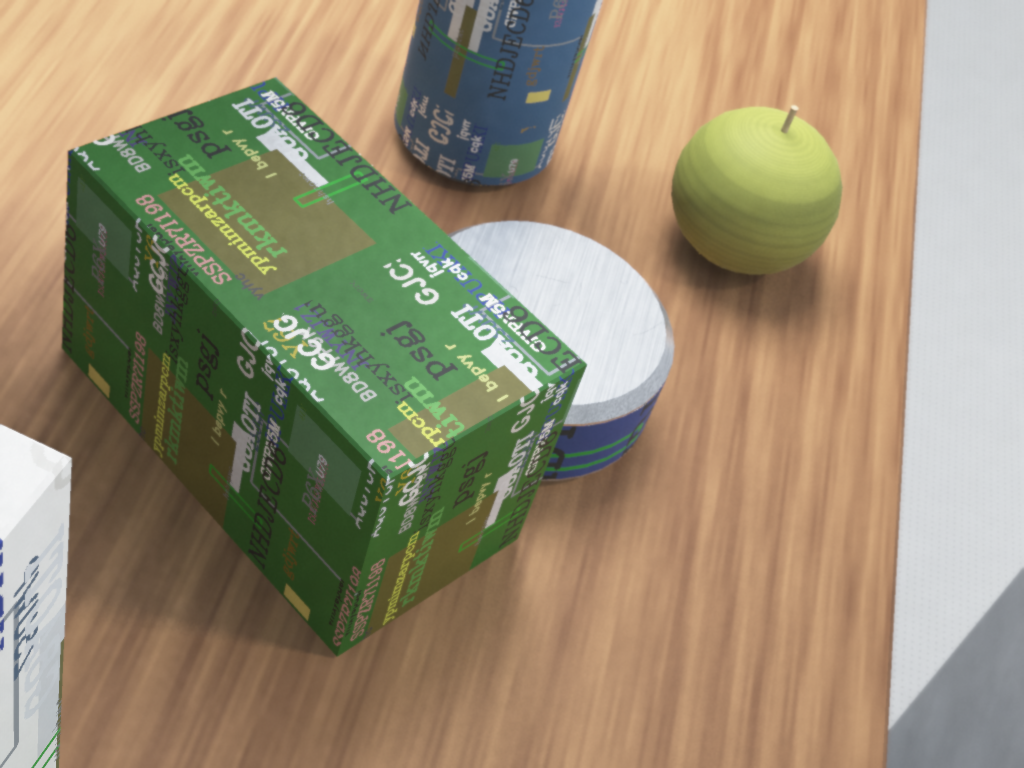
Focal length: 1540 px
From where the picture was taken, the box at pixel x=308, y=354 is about 375 mm away.
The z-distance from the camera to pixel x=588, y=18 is 509 mm.
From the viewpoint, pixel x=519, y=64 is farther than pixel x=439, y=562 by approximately 91 mm.
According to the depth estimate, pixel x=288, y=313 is 382 mm from the camera.
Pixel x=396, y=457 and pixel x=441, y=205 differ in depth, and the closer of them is pixel x=396, y=457.
